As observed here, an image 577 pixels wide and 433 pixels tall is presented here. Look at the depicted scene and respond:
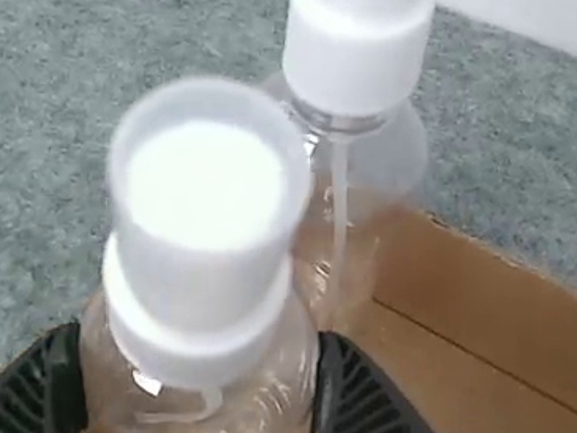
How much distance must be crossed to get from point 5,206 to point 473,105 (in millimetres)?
176

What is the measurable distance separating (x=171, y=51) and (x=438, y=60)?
10.6cm

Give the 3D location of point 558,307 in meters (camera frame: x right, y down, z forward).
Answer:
(0.066, 0.022, 0.181)

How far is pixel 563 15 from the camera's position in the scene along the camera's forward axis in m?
0.285

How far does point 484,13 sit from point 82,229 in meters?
0.184

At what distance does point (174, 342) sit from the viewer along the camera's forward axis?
89mm

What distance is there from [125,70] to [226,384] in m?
0.192

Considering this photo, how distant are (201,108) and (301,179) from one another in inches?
0.50

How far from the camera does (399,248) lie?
0.197 metres

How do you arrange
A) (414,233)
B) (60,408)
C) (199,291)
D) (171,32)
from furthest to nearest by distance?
(171,32), (414,233), (60,408), (199,291)

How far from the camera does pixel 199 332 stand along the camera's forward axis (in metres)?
0.087

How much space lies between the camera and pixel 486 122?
10.81 inches

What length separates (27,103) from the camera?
0.844 feet

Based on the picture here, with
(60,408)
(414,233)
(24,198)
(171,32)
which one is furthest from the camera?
(171,32)

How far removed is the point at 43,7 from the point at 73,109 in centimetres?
5.9

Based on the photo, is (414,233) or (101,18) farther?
(101,18)

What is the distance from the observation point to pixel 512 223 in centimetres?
25.0

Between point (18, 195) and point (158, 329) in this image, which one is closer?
point (158, 329)

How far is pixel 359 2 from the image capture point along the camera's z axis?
10.6 cm

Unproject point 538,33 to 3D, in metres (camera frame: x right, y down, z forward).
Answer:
(0.099, -0.072, 0.295)

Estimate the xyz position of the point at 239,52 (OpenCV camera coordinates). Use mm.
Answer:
(-19, -65, 283)

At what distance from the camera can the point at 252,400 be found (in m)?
0.115

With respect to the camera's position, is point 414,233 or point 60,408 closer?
point 60,408
